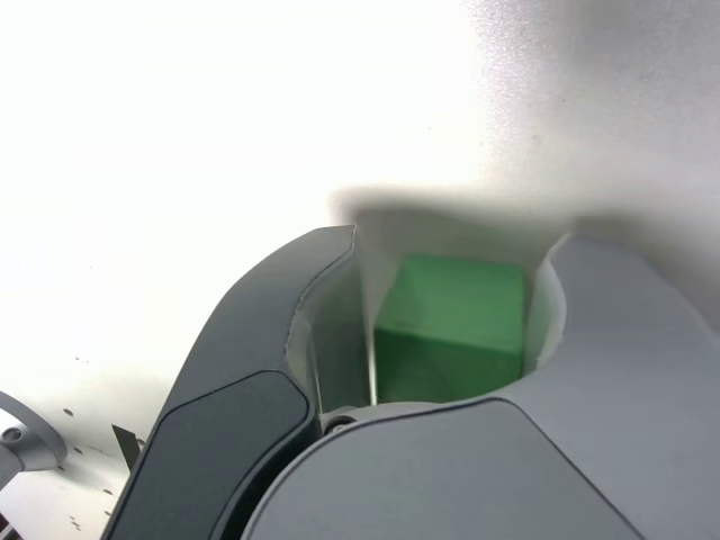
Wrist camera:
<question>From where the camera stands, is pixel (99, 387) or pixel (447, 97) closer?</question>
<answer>pixel (447, 97)</answer>
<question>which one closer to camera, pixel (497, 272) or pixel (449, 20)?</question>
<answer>pixel (449, 20)</answer>
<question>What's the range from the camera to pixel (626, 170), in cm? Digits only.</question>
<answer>11.7</answer>
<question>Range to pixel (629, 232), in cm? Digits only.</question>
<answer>12.5</answer>
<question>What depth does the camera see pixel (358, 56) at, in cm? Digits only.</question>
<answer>12.0</answer>
